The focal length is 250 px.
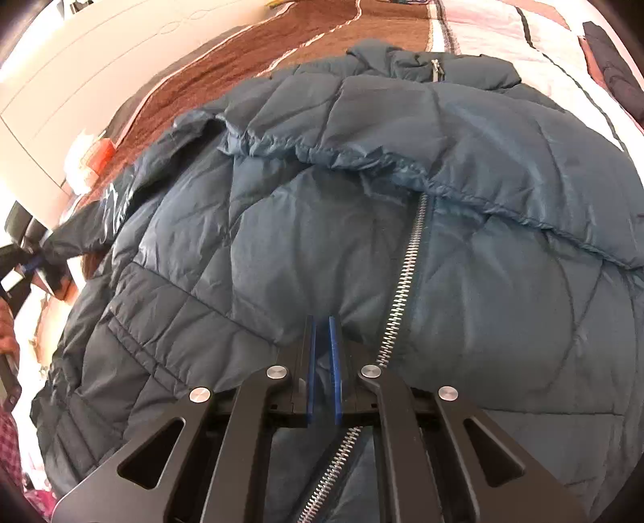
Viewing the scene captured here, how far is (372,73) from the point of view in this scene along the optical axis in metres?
0.229

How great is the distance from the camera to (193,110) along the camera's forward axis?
222 millimetres

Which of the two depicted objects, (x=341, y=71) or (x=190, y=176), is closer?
(x=190, y=176)

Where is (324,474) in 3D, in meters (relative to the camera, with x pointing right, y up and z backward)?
(0.002, -0.100, -0.088)

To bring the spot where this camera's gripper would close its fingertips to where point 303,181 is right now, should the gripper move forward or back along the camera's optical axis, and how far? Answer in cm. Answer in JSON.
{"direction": "forward", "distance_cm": 3.0}

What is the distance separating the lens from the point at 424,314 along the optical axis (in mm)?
114

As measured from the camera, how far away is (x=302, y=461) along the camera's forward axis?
0.091m

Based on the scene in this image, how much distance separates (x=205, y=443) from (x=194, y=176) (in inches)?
7.92

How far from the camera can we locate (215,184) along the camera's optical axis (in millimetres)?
174

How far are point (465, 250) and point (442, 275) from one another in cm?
2.2

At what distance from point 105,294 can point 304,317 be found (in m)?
0.178

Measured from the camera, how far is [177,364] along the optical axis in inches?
4.59

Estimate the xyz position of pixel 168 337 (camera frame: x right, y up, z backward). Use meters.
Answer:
(-0.090, -0.044, -0.125)

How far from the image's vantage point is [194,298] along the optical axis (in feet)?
0.457

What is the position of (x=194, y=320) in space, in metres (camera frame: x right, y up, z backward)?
(-0.073, -0.033, -0.131)

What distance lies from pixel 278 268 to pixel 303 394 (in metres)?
0.078

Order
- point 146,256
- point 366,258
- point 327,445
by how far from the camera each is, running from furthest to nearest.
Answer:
point 146,256, point 366,258, point 327,445

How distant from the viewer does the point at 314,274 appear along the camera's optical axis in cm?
12.9

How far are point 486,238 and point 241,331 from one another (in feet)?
0.489

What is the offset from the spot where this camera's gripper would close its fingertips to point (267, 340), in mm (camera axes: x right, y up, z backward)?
(-29, -3, 5)

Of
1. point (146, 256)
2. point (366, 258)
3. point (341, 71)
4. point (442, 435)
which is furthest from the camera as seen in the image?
point (341, 71)

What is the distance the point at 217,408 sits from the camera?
0.060 m

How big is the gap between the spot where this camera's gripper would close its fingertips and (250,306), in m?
0.041

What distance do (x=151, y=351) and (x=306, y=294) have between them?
0.103 metres

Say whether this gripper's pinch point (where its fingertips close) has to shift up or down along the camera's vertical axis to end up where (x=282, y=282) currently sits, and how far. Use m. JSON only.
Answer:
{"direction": "up", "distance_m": 0.027}

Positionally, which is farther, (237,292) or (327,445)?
(237,292)

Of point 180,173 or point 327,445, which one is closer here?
point 327,445
